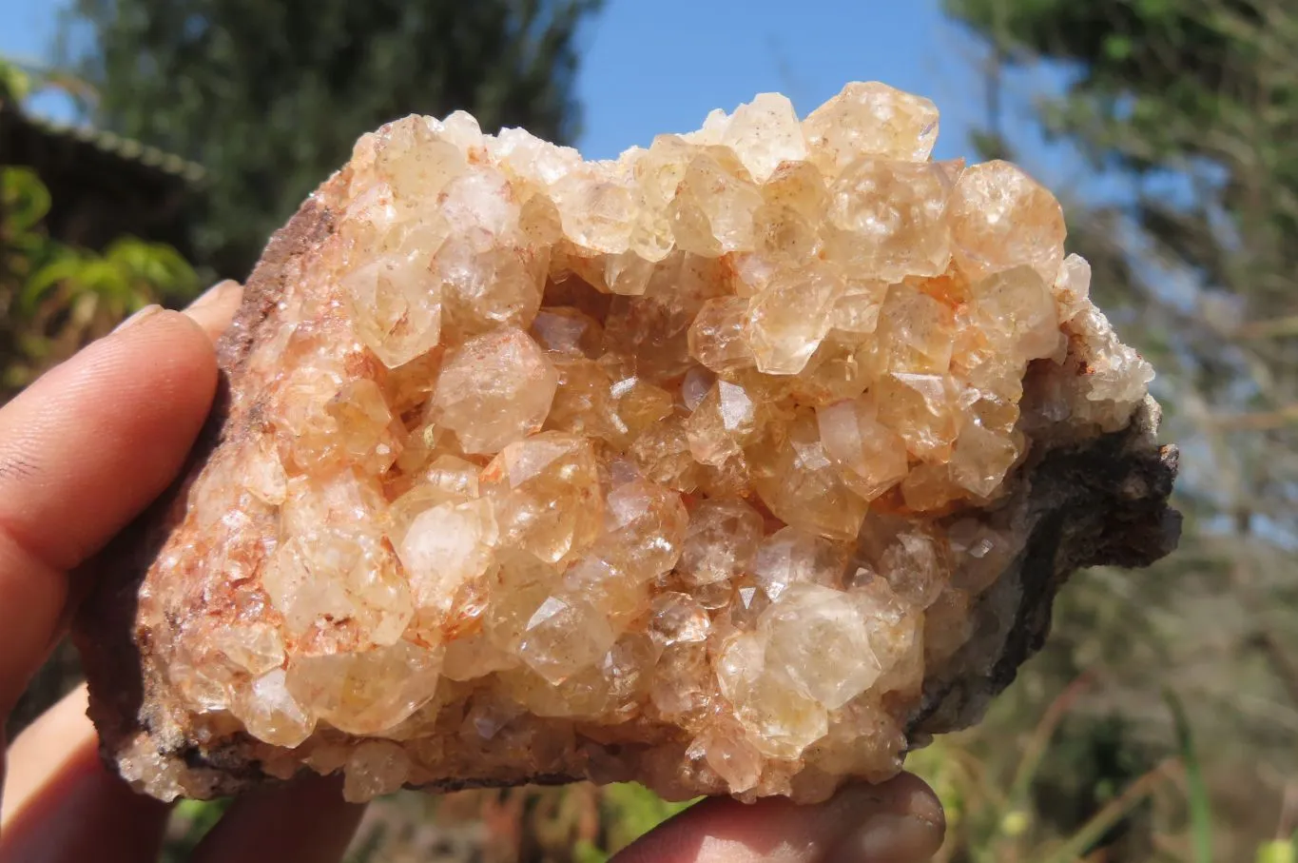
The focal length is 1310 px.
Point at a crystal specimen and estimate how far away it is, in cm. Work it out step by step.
Pixel: (632, 465)
Endpoints: (95, 598), (1138, 356)
Size in the image = √((1138 - 95)² + (598 - 356)²) = 1071 px
True size ≈ 10.7 cm
Distance from the camera = focal length · true size / size in the image = 1310 · 10.7 / 1071 = 13.1 cm
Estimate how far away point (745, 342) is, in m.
0.13
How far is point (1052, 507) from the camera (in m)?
0.14
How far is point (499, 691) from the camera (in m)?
0.13
